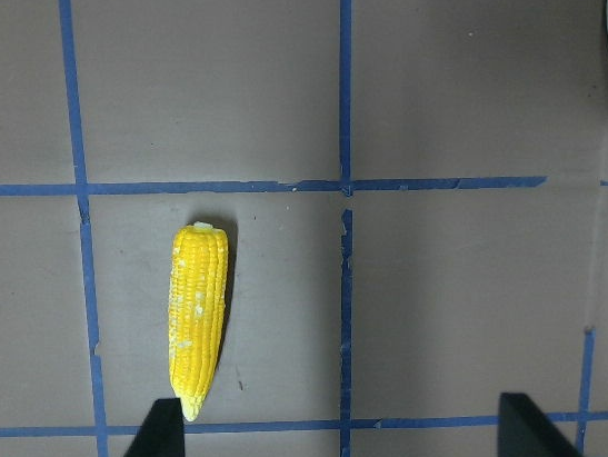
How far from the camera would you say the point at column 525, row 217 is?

Looks like 19.0 in.

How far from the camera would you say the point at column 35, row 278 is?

Looks like 18.7 in.

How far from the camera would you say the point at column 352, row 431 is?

Looks like 20.4 in.

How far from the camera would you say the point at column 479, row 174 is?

Looks like 18.6 in.

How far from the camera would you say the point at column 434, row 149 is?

Looks like 18.4 in.

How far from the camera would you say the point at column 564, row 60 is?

Looks like 18.0 in.

